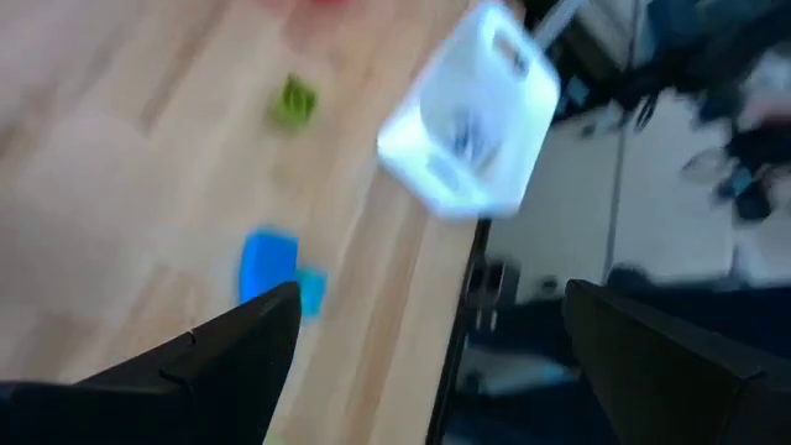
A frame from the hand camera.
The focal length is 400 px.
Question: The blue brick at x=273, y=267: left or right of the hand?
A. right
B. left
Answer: B

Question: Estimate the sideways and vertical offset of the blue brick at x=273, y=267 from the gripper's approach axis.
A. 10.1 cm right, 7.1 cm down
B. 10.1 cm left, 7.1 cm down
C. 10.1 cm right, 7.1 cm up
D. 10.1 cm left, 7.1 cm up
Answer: B

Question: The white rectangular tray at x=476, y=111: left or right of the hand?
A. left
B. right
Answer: B

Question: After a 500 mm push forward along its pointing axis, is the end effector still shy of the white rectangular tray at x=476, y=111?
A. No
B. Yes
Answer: A

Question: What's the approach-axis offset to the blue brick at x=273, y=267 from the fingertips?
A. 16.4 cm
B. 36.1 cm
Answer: A

